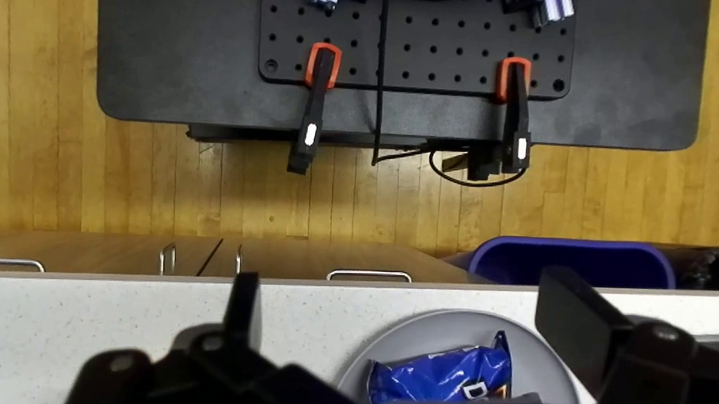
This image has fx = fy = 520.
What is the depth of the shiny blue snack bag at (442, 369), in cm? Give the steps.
Physical span ≈ 13.3 cm
Edge pixels: (369, 375), (511, 364)
Span in pixels = sqrt((511 - 369)^2 + (375 - 364)^2) = 142 px
Distance = focal length * physical span / span in pixels = 520 * 13.3 / 142 = 48.7 cm
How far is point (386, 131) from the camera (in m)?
0.504
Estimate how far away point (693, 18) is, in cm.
51.9
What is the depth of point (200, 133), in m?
1.252
